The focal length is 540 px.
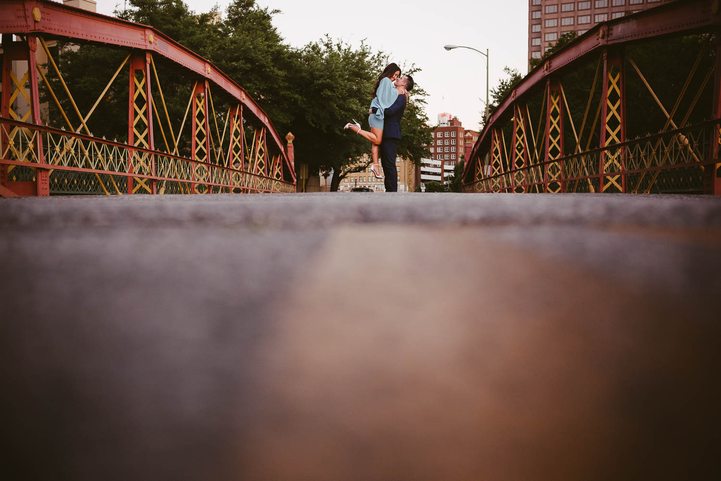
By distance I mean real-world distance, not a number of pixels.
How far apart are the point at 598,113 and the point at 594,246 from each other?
28.1ft

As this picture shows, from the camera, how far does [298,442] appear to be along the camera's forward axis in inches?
38.6

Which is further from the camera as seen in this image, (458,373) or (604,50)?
(604,50)

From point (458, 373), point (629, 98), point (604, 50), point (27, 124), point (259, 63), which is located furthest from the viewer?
point (259, 63)

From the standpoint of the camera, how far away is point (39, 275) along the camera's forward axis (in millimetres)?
1012

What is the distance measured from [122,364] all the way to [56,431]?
19cm

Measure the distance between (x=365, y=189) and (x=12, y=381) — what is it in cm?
4188

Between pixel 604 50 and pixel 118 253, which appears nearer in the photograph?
pixel 118 253

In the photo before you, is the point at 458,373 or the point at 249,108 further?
the point at 249,108

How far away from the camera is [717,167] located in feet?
18.7

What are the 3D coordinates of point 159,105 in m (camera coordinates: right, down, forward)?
(-8.69, -5.84, 23.17)

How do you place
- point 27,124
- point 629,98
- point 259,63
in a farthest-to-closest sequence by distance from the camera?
point 259,63 → point 629,98 → point 27,124

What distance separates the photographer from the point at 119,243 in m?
1.01

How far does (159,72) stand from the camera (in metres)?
24.6

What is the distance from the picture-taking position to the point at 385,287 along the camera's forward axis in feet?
3.20

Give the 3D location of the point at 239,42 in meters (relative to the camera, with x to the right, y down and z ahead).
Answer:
(-5.55, -9.10, 24.56)

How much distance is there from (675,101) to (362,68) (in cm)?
1479

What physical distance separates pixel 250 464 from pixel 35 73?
7008mm

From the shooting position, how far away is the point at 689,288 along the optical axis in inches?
37.1

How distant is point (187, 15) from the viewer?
26.9m

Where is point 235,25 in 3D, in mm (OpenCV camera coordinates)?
(-7377, -12750, 31656)

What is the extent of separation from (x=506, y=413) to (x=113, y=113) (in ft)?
88.6

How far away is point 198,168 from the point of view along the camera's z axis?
11508 mm
